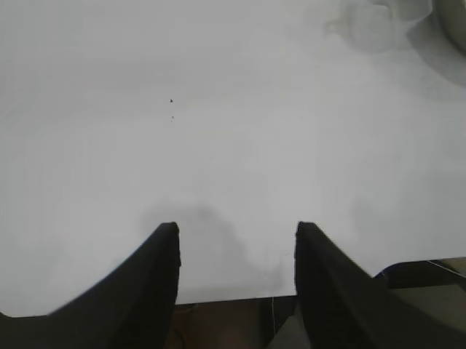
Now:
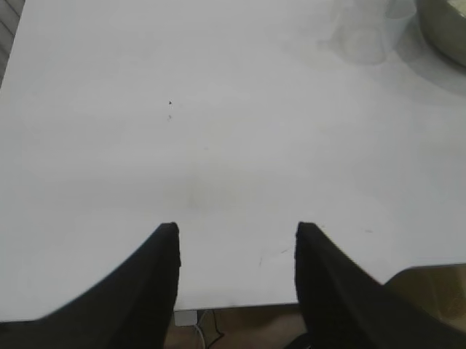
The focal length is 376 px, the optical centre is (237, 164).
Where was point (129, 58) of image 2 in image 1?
[127, 49]
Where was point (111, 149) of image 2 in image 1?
[120, 155]
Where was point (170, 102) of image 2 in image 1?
[170, 101]
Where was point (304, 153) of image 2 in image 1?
[306, 156]
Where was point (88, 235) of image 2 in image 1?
[109, 240]
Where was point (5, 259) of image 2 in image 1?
[39, 263]
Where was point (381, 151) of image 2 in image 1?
[380, 153]
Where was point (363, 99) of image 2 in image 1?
[368, 95]
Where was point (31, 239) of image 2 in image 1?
[59, 245]
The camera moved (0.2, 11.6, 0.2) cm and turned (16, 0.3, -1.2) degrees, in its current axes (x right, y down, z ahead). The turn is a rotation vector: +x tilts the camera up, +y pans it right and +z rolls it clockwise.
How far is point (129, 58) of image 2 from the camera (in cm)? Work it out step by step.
In image 1: (127, 49)
Lens distortion: small
Without the rotation = (127, 49) rotated by (-16, -0.3, 1.2) degrees = (131, 155)
Disparity in y = 155 - 58 = 97 px
Pixels from centre = 155 - 164 = -9 px
Depth = (focal length * move down - pixels from centre * move ahead) / disparity = (376 * 11.6 - (-9) * 0.2) / 97 = (4361.6 - (-1.8)) / 97 = 4363.4 / 97 = 45.0 cm
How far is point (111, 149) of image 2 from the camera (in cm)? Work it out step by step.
In image 1: (120, 155)
Lens distortion: small
Without the rotation = (120, 155) rotated by (-16, -0.3, 1.2) degrees = (113, 260)
Disparity in y = 260 - 149 = 111 px
Pixels from centre = 260 - 164 = 96 px
Depth = (focal length * move down - pixels from centre * move ahead) / disparity = (376 * 11.6 - 96 * 0.2) / 111 = (4361.6 - 19.2) / 111 = 4342.4 / 111 = 39.1 cm
